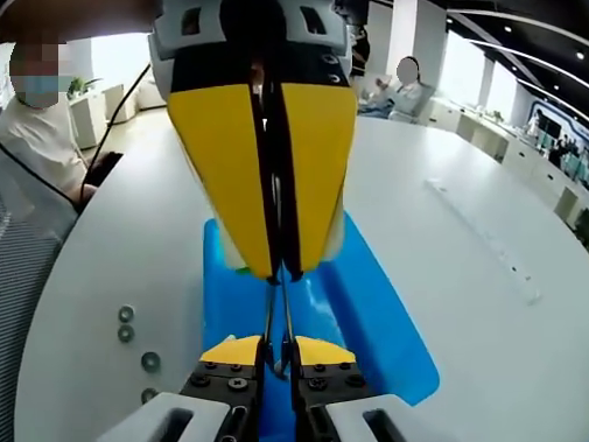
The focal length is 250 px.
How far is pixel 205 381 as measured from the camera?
0.205 feet

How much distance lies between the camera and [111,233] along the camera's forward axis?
0.232 m

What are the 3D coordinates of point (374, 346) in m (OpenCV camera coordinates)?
(0.059, 0.090, 0.154)

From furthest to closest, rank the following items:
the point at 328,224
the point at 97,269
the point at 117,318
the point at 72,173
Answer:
the point at 72,173 > the point at 97,269 > the point at 117,318 > the point at 328,224

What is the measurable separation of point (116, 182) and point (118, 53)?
4.393 meters

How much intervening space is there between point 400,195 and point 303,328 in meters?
0.271

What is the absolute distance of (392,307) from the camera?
5.65 inches

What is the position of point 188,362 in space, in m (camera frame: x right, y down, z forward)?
(-0.074, 0.100, 0.142)

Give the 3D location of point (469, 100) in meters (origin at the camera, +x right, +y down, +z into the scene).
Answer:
(3.248, -2.212, 3.289)

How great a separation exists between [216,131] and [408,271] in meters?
0.239

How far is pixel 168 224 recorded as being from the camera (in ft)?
0.843

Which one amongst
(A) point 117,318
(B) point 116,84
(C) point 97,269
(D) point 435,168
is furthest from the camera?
(B) point 116,84

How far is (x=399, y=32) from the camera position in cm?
283.5

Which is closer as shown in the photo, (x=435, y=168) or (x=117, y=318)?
(x=117, y=318)

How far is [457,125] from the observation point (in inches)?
90.12

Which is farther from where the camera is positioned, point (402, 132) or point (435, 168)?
point (402, 132)

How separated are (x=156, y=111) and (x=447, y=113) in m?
4.405

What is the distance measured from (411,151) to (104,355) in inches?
26.11

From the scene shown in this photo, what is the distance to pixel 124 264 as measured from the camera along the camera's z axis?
0.202 meters

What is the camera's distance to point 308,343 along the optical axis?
9.9 cm

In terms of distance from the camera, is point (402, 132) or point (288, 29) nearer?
point (288, 29)

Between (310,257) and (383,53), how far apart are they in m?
4.428

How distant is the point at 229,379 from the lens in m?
0.067
